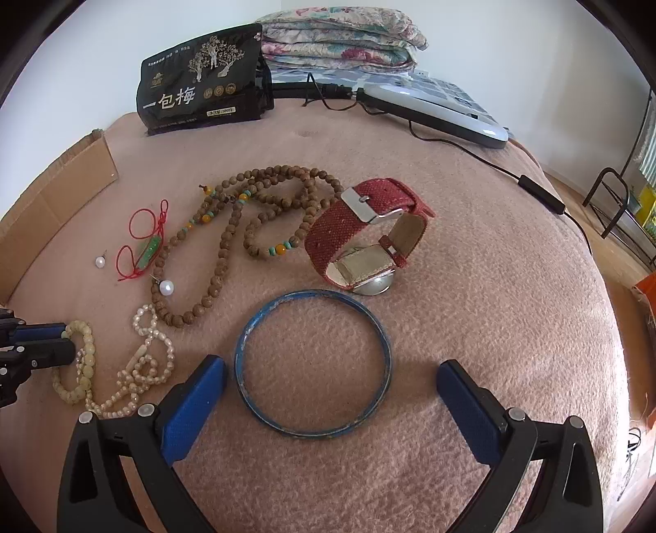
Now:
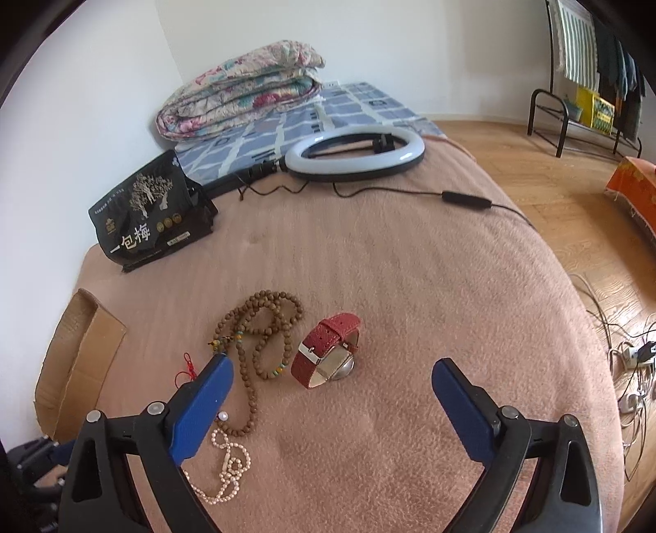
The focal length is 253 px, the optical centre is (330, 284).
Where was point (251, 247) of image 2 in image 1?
[298, 137]
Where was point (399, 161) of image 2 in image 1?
[482, 132]
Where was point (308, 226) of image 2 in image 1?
[372, 140]
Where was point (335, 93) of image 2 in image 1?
[423, 79]
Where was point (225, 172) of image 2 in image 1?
hidden
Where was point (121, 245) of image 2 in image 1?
[158, 102]
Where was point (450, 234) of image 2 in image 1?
[524, 211]
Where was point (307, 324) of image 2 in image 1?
hidden
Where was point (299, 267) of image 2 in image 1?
[351, 164]
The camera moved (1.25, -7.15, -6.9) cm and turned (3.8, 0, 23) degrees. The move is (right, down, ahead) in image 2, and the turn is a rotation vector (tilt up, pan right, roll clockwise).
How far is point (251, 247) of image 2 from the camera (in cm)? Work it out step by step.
Match in image 1: (298, 137)
Lens distortion: too large to triangulate
Depth by eye ≈ 32.1 cm
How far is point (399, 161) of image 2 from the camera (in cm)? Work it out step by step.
Match in image 1: (482, 132)
Lens distortion: too large to triangulate
Depth by eye ≈ 32.9 cm
